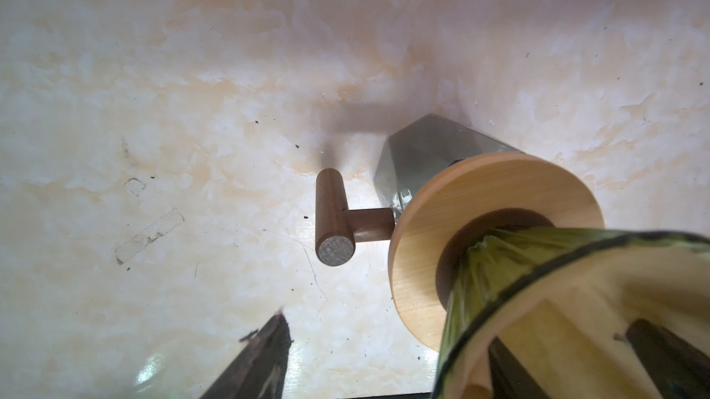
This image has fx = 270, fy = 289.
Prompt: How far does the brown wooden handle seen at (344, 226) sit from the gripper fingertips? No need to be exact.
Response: 5 cm

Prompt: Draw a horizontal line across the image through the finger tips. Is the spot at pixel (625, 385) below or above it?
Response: below

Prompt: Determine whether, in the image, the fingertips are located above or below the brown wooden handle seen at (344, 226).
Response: below

